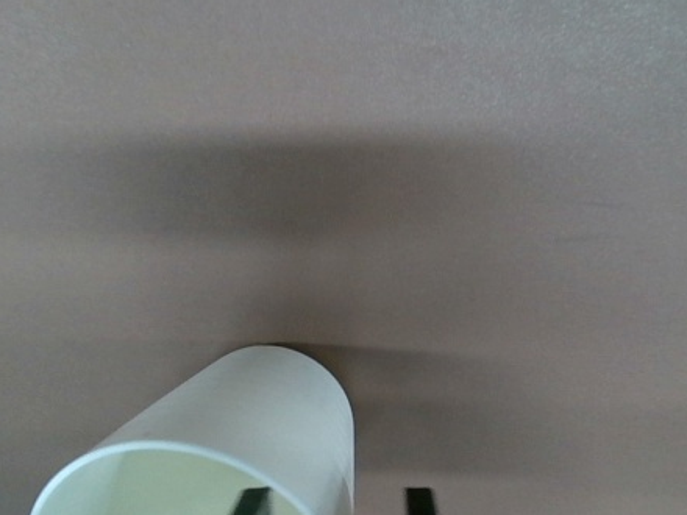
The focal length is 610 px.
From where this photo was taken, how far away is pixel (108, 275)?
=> I'd estimate 20.7 centimetres.
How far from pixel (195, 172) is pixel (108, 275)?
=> About 4.8 centimetres, straight-line.
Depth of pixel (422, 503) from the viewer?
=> Close to 14.3 centimetres.
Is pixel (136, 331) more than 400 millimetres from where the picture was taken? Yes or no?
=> no
